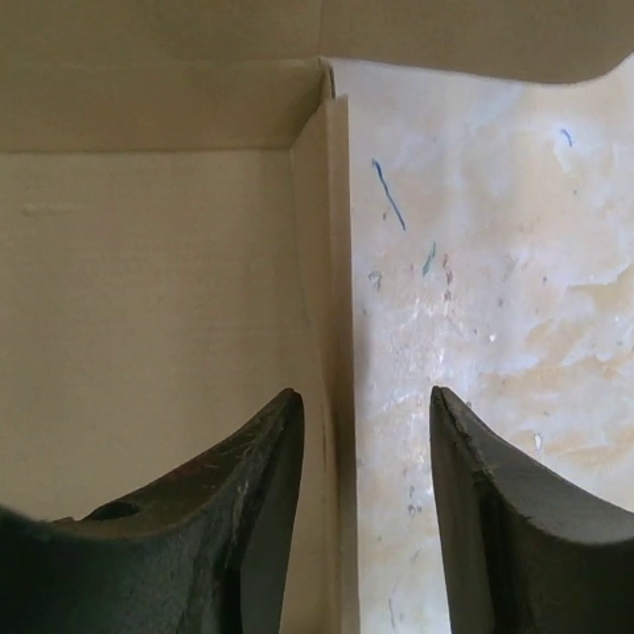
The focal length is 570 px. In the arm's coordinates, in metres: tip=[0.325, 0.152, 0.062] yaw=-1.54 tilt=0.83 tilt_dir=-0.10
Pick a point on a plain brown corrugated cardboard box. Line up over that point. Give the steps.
Plain brown corrugated cardboard box: at (87, 231)
Spot straight below the gripper: (356, 384)
Error right in the picture ≈ -0.082 m
Error up in the picture ≈ 0.047 m
Picture right, in the arm's axes = (cos(yaw), sin(yaw)) = (cos(-1.54), sin(-1.54)) = (0.031, -1.000)
Picture up, in the arm's axes = (-sin(yaw), cos(yaw)) = (1.000, 0.031)
Move = error right · picture right + error up · picture up = -0.082 · (0.031, -1.000) + 0.047 · (1.000, 0.031) = (0.044, 0.083) m
Target = tip + move = (0.325, 0.152) + (0.044, 0.083) = (0.369, 0.235) m
Length of the move = √(0.044² + 0.083²) = 0.094 m
Lined up before the move (within 0.02 m)? 0.094 ≥ 0.02, so no
